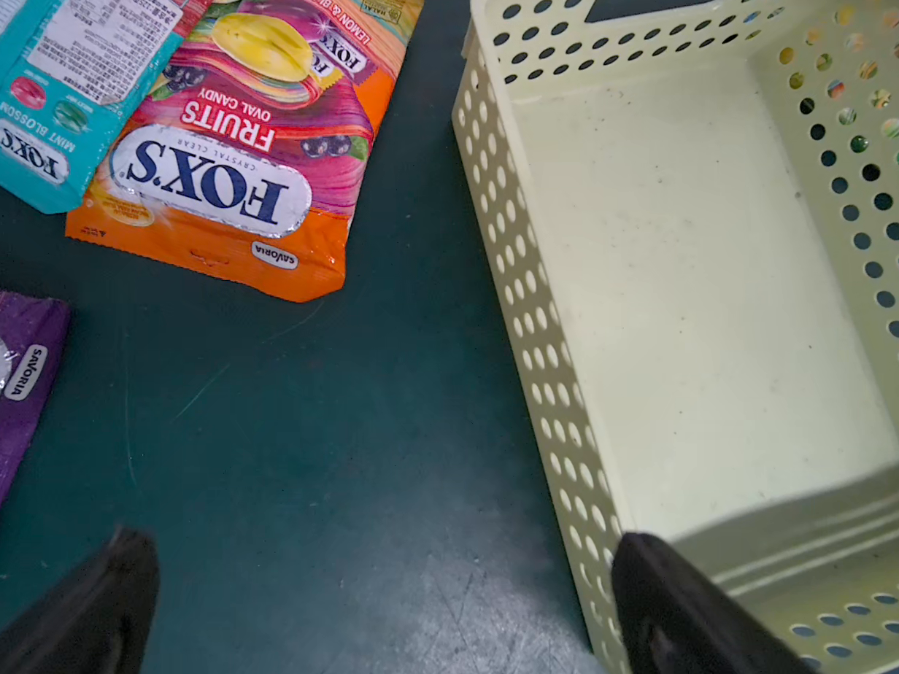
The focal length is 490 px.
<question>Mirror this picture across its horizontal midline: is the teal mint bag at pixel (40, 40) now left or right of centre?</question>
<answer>left</answer>
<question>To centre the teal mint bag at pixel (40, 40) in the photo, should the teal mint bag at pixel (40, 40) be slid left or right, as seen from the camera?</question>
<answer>right</answer>
